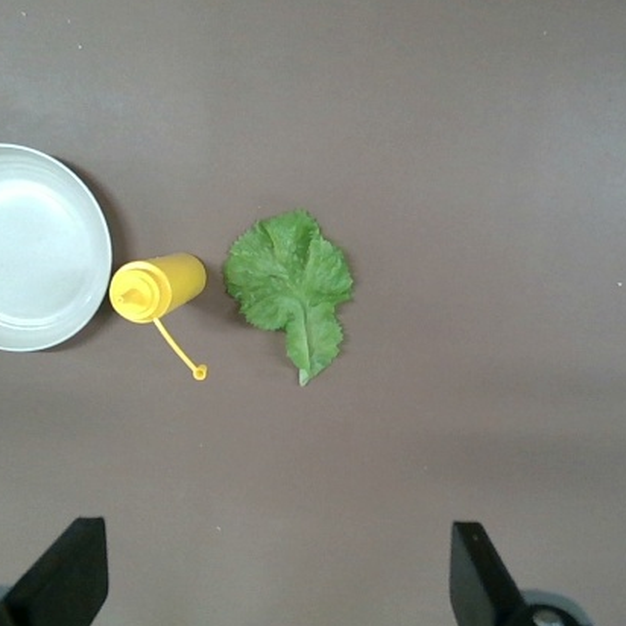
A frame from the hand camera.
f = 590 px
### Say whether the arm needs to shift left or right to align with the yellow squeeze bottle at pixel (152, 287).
left

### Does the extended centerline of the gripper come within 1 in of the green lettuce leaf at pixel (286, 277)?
no

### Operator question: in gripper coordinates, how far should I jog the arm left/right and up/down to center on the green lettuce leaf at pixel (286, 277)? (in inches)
0.8 in left, 2.2 in up

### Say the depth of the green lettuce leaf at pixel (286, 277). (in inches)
roughly 22.4 in

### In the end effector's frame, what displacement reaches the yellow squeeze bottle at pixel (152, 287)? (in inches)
4.4 in left, 2.1 in up, 11.0 in forward

